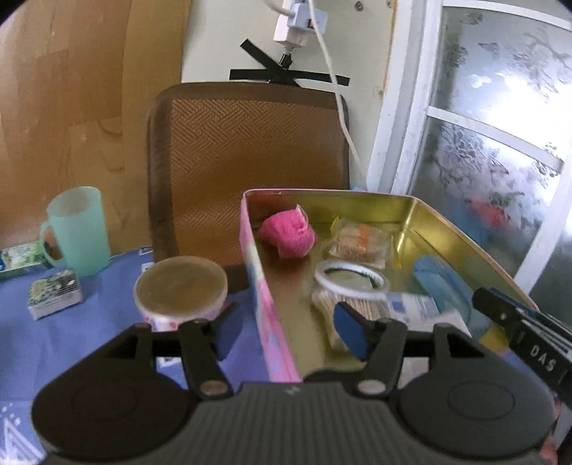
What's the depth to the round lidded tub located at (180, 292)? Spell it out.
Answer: Twenty-one centimetres
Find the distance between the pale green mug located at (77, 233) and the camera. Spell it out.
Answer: Twenty-five centimetres
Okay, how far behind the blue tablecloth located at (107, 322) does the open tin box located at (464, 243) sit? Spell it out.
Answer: Eleven centimetres
